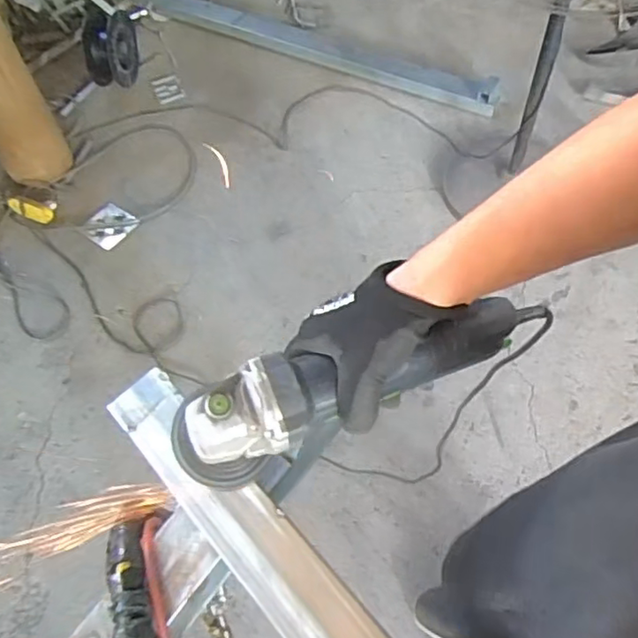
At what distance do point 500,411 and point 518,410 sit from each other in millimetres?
39

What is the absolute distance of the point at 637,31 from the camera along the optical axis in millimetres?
1989

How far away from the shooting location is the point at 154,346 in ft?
5.02

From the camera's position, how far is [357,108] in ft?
6.39

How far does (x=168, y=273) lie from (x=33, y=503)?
653 mm

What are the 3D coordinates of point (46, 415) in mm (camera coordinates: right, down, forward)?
(-647, 228, 1447)

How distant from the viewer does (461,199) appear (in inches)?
67.08

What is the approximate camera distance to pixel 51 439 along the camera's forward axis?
1.42 m

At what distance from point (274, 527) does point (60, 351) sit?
1.21 metres

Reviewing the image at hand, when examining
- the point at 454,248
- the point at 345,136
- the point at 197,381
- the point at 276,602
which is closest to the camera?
the point at 454,248

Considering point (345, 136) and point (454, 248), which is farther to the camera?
point (345, 136)

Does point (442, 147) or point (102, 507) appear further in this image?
point (442, 147)

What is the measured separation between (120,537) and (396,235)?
4.261 feet

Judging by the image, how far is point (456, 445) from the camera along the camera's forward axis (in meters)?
1.38

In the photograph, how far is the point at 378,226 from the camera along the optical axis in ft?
5.57

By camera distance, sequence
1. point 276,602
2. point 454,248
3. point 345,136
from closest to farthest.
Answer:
point 454,248, point 276,602, point 345,136

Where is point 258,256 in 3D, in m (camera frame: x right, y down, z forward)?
(-0.166, -0.174, 1.695)

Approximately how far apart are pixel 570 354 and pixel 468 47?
113.2cm

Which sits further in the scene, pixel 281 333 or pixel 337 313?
pixel 281 333

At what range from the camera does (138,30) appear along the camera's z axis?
6.740 ft

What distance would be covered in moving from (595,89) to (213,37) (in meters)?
1.25

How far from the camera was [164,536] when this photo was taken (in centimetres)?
52.0

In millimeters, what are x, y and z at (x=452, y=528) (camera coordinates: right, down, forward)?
(279, 438, 1283)
